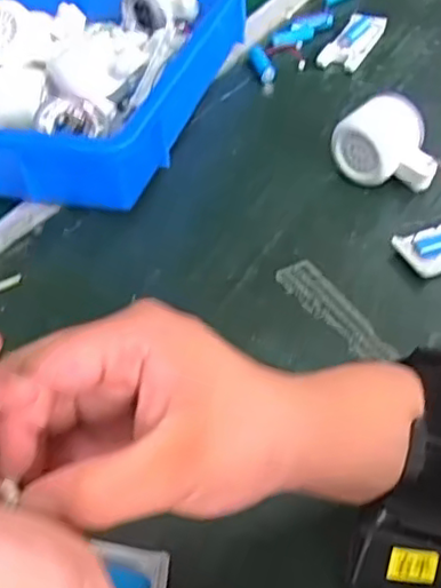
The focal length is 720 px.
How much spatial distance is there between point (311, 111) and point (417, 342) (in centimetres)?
33.0

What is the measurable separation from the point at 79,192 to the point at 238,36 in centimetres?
29.9

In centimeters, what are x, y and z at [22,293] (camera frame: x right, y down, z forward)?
(-14.5, 0.0, 53.9)

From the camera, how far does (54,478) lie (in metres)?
0.27

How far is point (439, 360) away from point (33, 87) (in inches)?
18.00

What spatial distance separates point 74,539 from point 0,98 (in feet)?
1.61

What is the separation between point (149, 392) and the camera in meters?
0.28

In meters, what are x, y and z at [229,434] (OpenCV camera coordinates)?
(0.003, 0.054, 0.277)

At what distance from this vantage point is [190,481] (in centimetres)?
27.0

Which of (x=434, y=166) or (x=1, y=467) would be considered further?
(x=434, y=166)

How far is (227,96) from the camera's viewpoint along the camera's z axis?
2.276 ft

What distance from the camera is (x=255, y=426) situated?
11.15 inches

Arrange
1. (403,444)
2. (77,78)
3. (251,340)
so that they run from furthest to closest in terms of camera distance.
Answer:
1. (77,78)
2. (251,340)
3. (403,444)

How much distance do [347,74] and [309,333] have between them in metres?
0.35

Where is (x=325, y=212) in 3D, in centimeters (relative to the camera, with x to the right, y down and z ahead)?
(8.4, -6.5, 58.0)

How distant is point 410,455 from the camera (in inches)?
12.47

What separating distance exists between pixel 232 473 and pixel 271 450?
1.9cm

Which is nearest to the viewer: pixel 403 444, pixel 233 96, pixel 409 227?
pixel 403 444

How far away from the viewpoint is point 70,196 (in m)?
0.59

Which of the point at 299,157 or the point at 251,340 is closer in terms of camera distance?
the point at 251,340

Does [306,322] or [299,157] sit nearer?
[306,322]

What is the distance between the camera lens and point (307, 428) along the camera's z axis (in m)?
0.29

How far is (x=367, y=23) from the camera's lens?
77.0 centimetres
